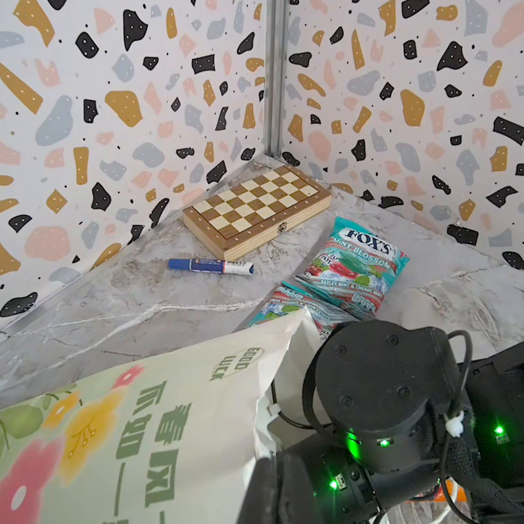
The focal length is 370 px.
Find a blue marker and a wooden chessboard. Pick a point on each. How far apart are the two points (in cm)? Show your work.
Blue marker: at (211, 267), depth ≈ 56.6 cm
Wooden chessboard: at (258, 209), depth ≈ 64.0 cm
Offset across the image ≈ 11.3 cm
Depth offset = 64.0 − 56.6 = 7.4 cm
Total distance = √(offset across the image² + depth offset²) = √(11.3² + 7.4²) = 13.5 cm
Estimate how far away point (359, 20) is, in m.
0.632
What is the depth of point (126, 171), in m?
0.575
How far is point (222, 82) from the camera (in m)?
0.660
